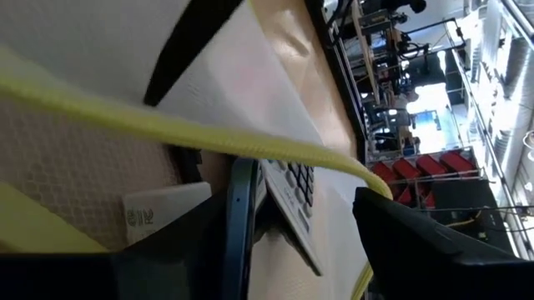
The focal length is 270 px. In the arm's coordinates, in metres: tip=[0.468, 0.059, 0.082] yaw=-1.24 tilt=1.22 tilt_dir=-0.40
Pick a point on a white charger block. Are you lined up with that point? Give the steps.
White charger block: at (154, 207)
Spot straight below the gripper: (156, 213)
Offset right in the picture ≈ -0.010 m
Offset up in the picture ≈ 0.000 m
Picture right, in the arm's axes = (cos(yaw), sin(yaw)) = (cos(-1.24), sin(-1.24)) = (0.325, -0.946)
Picture up, in the arm's axes = (-sin(yaw), cos(yaw)) = (0.946, 0.325)
Move = offset right * picture right + offset up * picture up = -0.010 * (0.325, -0.946) + 0.000 * (0.946, 0.325) = (-0.003, 0.009) m
Goal = tip + move = (0.468, 0.059) + (-0.003, 0.009) = (0.465, 0.068) m
Distance to move = sqrt((-0.003)^2 + 0.009^2) = 0.009 m
Lined up (within 0.02 m)? 0.009 < 0.02, so yes
